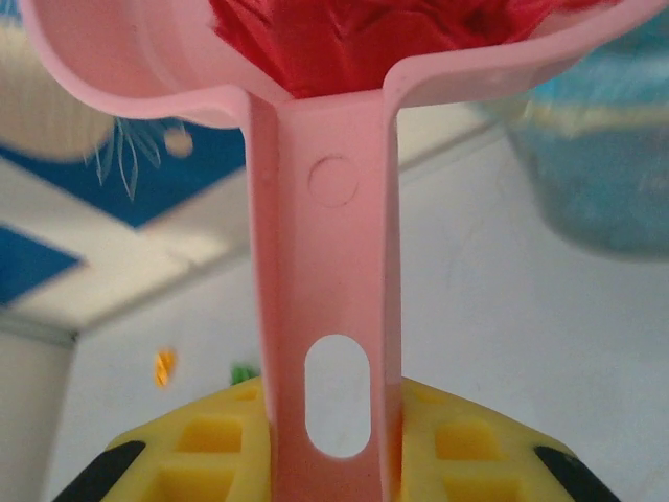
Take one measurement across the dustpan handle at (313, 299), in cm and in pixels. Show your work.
Physical size: about 2.5 cm
Edge pixels: (259, 303), (399, 295)
Size in pixels = sqrt((399 - 259)^2 + (303 - 295)^2) = 140 px
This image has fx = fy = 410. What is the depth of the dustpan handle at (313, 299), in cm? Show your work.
Distance from the camera = focal length * physical size / size in pixels = 410 * 2.5 / 140 = 7.3 cm
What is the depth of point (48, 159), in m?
0.516
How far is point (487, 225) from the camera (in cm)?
49.3
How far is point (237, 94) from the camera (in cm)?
7.2
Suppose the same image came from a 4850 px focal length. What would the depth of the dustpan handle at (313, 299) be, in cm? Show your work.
Distance from the camera = focal length * physical size / size in pixels = 4850 * 2.5 / 140 = 86.6 cm
